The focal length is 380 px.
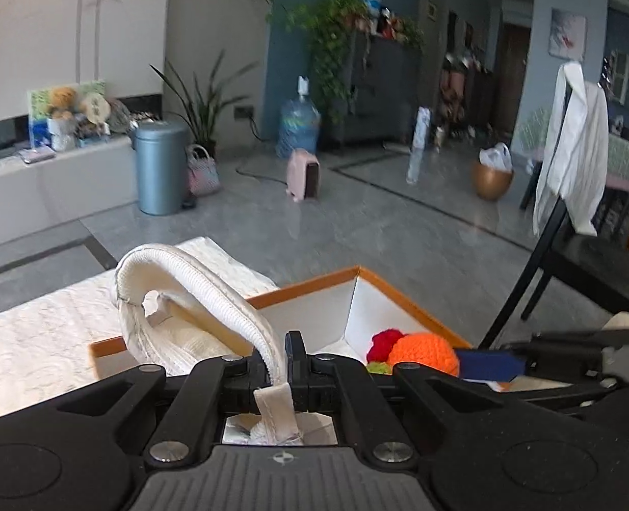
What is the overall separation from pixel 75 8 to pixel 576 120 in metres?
1.856

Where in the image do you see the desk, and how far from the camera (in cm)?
[25,343], 35.5 cm

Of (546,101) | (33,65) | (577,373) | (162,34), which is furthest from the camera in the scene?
(546,101)

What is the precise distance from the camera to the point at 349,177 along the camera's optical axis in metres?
2.323

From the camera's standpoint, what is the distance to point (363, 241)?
62.57 inches

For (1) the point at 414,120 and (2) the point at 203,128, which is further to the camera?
(1) the point at 414,120

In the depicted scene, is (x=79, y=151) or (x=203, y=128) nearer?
(x=79, y=151)

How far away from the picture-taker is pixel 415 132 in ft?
10.922

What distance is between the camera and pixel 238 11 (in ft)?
6.067

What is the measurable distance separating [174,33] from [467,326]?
1.893 meters

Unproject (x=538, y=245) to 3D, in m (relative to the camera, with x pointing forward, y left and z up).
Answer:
(0.805, -0.539, 0.021)

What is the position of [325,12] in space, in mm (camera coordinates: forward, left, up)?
(2172, -104, 1613)

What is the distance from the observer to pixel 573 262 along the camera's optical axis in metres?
0.735

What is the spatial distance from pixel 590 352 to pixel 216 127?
2236mm

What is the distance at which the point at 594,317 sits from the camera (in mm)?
1314

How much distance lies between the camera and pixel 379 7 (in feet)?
8.400

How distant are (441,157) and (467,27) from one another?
249.8cm

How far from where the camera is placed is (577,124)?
605 mm
